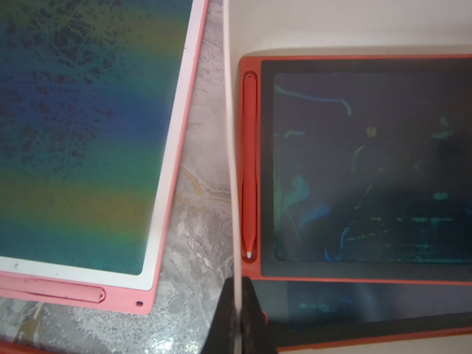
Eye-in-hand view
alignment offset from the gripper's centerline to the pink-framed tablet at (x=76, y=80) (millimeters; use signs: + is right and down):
(-120, -80)
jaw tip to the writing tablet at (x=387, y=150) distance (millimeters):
131
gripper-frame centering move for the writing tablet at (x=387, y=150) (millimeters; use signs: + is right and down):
(104, -39)
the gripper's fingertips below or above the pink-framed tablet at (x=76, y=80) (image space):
below
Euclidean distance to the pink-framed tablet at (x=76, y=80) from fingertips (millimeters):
175
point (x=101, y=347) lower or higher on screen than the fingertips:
lower
